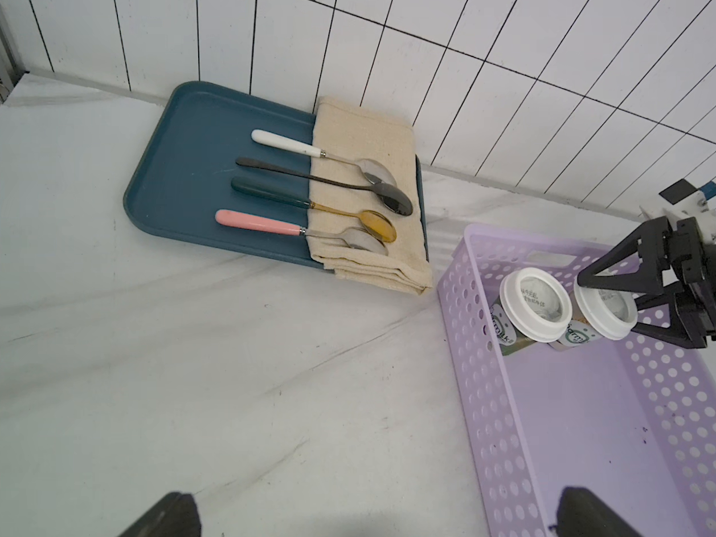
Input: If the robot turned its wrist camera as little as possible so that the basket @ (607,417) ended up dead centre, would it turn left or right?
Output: right
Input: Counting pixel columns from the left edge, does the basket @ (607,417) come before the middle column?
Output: no
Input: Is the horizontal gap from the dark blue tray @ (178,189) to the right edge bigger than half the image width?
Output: yes
